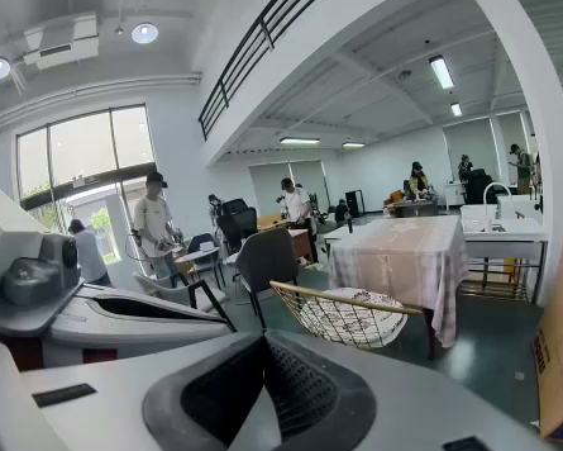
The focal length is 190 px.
Query: Which of the point at (172, 120) and the point at (251, 104) is at the greater distance from the camera?
Result: The point at (172, 120).
Query: I'm wondering how far the point at (172, 120) is from the point at (295, 99).
Result: ~301 cm.
Query: The point at (295, 99) and the point at (133, 151): which is further from the camera?
Result: The point at (133, 151).
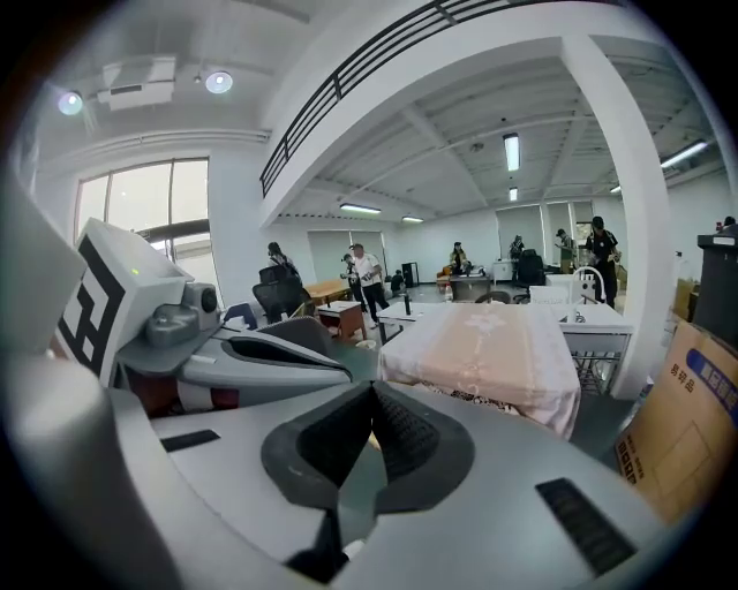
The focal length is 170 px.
Query: Which of the point at (306, 220) and the point at (386, 184) is at the greater distance from the camera?
Result: The point at (306, 220).
Query: I'm wondering how far the point at (386, 184) is from the point at (248, 226).
Result: ~314 cm.
Query: The point at (300, 141) and the point at (436, 372): which is further from the camera?
Result: The point at (300, 141).
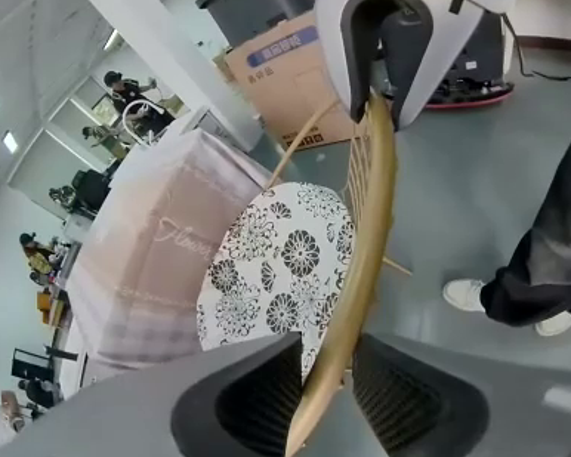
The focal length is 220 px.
Query: Which of the point at (222, 90) and the point at (478, 343) is at the greater distance from the camera?
Result: The point at (222, 90).
Query: I'm wondering how far the point at (478, 343) is from the point at (456, 268).
Result: ~26 cm.
Query: The point at (380, 361) and the point at (142, 306): which is further from the camera?
Result: The point at (142, 306).
